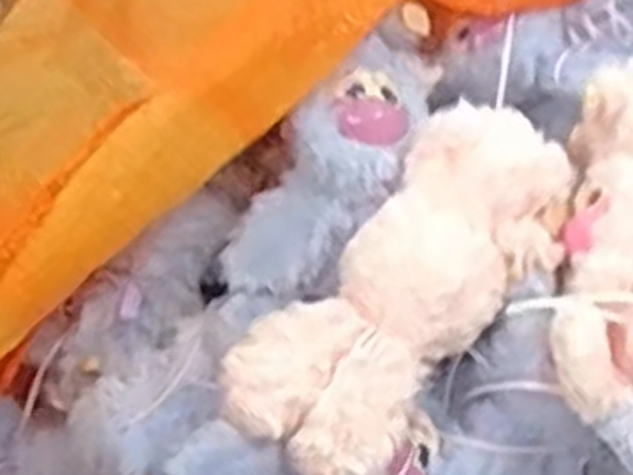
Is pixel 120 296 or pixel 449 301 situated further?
pixel 120 296

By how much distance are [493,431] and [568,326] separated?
86 mm

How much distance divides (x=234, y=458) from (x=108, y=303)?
14.5 cm

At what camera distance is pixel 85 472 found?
684 mm

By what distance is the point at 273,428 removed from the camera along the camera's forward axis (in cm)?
59.0

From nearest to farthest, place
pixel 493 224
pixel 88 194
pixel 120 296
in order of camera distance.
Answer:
pixel 88 194, pixel 493 224, pixel 120 296

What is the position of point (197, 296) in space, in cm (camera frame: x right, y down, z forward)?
(-7.7, 3.8, 69.5)

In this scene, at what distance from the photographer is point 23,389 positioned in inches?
27.25

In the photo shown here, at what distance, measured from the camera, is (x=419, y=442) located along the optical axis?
24.35 inches

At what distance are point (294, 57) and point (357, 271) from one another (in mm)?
128

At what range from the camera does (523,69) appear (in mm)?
720

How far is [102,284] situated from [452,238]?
225 mm

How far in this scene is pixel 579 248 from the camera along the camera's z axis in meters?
0.62

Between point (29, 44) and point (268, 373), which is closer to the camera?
point (268, 373)

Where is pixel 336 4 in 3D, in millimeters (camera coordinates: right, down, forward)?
(12, -137, 633)

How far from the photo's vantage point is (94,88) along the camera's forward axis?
0.70 meters

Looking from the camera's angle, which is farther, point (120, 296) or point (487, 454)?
point (120, 296)

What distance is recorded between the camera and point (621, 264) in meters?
0.59

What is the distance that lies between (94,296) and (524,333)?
26.5 cm

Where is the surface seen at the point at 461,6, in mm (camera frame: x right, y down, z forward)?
(96, -153, 716)

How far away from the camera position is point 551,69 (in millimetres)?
717

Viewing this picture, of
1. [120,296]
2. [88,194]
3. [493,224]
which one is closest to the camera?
[88,194]

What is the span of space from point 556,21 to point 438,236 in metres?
0.20
